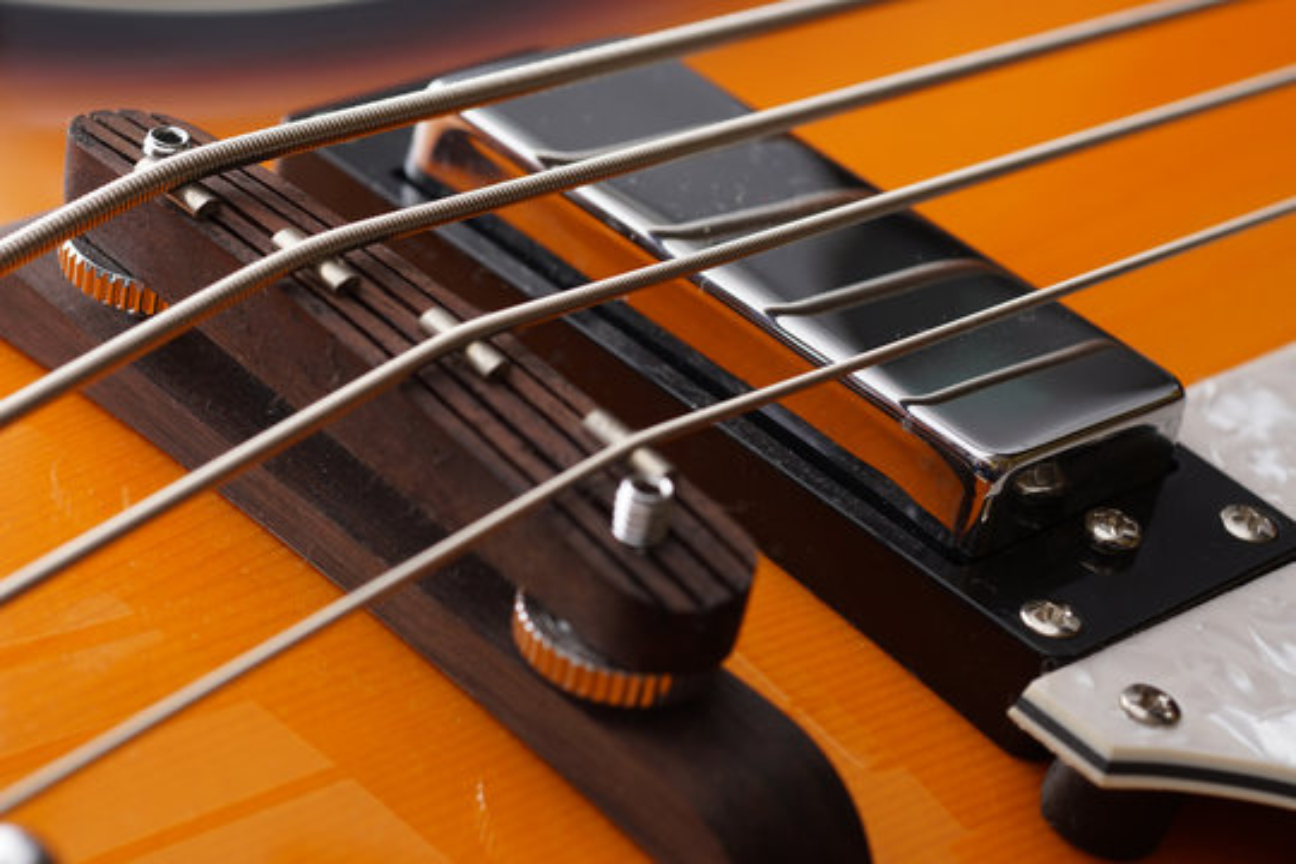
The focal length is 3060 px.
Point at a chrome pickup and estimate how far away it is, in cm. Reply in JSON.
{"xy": [846, 301], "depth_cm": 23.1}
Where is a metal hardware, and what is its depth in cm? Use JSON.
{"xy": [582, 663], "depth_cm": 19.3}
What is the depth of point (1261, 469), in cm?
23.8
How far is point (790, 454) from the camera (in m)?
0.227
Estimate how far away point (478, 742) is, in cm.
20.7
